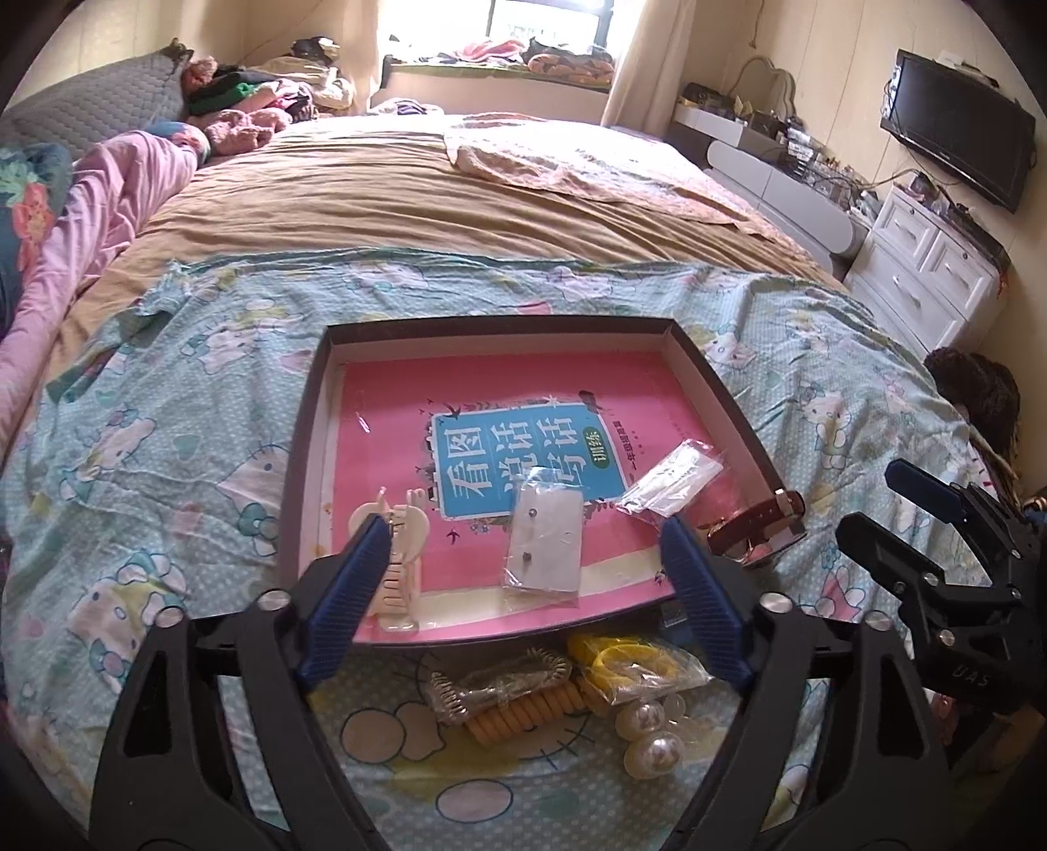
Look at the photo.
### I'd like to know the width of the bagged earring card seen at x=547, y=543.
Roughly 0.041m.

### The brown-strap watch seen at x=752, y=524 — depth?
Roughly 0.193m.

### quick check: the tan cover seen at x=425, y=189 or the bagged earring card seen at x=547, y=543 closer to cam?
The bagged earring card.

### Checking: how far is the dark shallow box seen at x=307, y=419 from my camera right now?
Roughly 0.228m.

